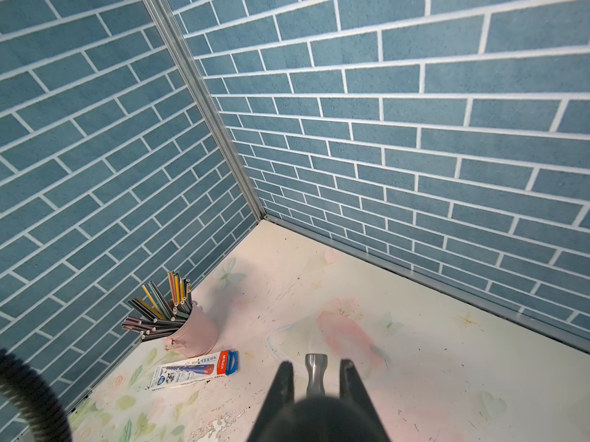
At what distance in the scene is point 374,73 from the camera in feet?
1.230

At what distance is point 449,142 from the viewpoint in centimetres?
36.3

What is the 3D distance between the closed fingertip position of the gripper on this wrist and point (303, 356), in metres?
0.478

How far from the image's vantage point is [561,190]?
1.001 ft

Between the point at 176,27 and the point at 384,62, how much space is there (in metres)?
0.511

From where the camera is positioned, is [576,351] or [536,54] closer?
[536,54]

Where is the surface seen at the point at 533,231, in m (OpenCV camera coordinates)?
(0.367, 0.015, 0.358)

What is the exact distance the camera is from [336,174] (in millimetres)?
565

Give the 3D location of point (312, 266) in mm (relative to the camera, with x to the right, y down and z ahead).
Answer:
(50, 119, 677)

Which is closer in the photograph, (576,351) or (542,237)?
(542,237)

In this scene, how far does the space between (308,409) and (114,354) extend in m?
0.838

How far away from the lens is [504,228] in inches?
15.16

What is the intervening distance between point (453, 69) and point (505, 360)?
457mm

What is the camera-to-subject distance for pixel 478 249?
1.450 feet

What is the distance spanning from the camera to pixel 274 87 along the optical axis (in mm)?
528

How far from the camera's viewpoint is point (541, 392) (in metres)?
0.367

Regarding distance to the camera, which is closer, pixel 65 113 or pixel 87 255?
pixel 65 113

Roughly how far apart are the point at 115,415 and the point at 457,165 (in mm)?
826

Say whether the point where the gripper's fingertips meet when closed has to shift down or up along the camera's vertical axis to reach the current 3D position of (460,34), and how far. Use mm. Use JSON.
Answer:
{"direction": "up", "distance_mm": 256}

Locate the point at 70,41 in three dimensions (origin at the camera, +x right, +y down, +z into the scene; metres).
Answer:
(-0.418, -0.313, 0.505)

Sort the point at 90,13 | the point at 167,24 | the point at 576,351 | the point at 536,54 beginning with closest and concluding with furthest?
the point at 536,54, the point at 576,351, the point at 90,13, the point at 167,24

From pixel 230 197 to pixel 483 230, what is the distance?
0.704 metres

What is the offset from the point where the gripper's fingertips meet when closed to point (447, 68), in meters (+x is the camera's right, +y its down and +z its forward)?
(0.189, -0.235, 0.219)

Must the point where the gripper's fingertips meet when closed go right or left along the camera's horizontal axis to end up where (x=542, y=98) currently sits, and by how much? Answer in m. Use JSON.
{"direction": "right", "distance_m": 0.274}

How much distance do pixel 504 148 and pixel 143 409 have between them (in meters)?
0.805

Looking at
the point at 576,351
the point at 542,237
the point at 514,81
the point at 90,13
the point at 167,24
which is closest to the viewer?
the point at 514,81

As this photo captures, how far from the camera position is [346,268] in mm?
642
